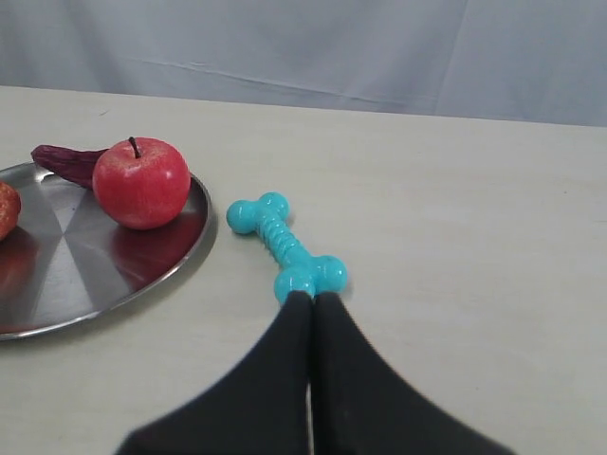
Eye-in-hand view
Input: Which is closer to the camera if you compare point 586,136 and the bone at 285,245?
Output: the bone at 285,245
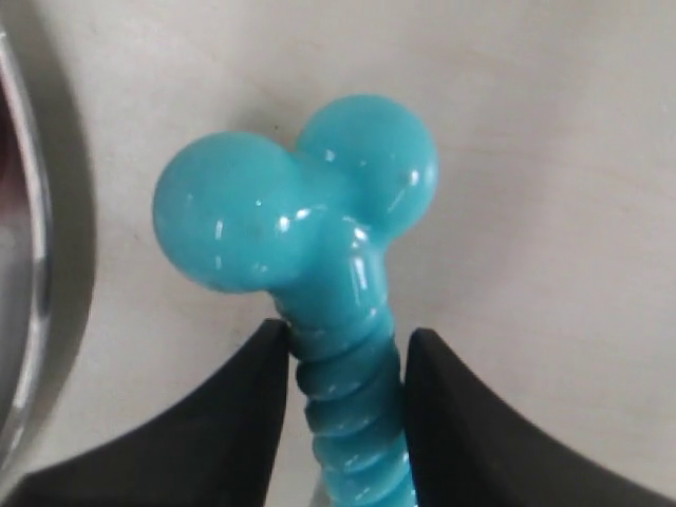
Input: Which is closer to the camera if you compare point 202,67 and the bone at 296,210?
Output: the bone at 296,210
